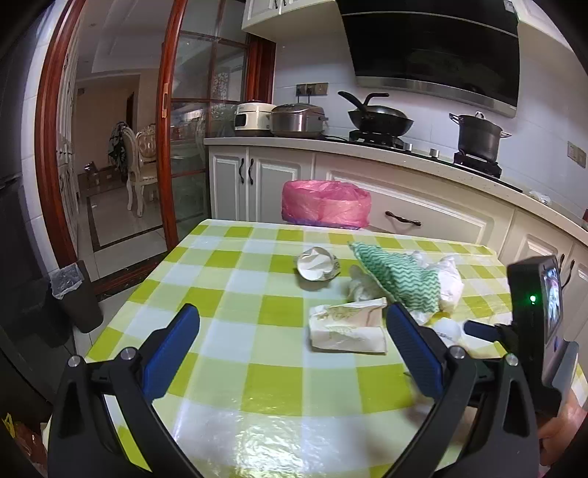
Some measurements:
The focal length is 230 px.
Compared with the spot at (377, 388), is the wok at (378, 119) closer to the camera? Write 1 for yes and 0 for no.
0
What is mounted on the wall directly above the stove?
It is a black range hood.
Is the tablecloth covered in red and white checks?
No, the tablecloth's checks are yellow-green and white.
whats closer to the camera the spot at (474, 263) or the spot at (111, 224)
Reply in plain English.
The spot at (474, 263) sits closer.
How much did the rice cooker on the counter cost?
The photo doesn't show what the rice cooker cost, so I can't tell.
Is the spot at (366, 353) nearer than 400 mm to the camera or not? Write 1 for yes and 0 for no.
1
From where the camera sits, does the spot at (299, 243) lie nearer than the spot at (352, 380)? Write 1 for yes and 0 for no.
0
